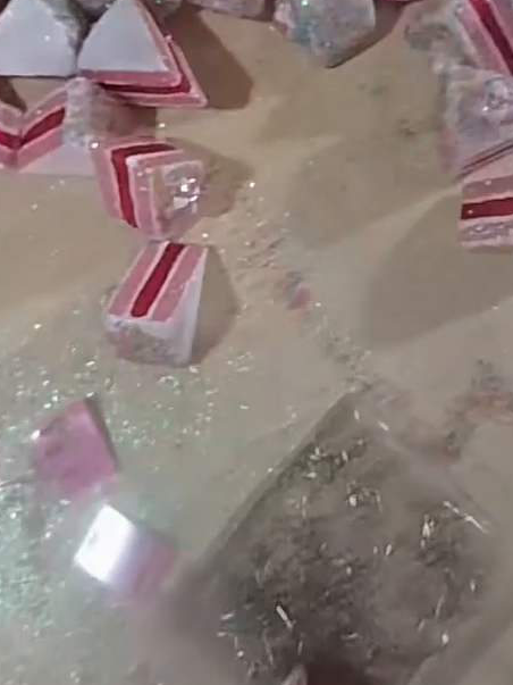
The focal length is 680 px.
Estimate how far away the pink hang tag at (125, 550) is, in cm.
49.7
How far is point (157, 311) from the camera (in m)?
0.45
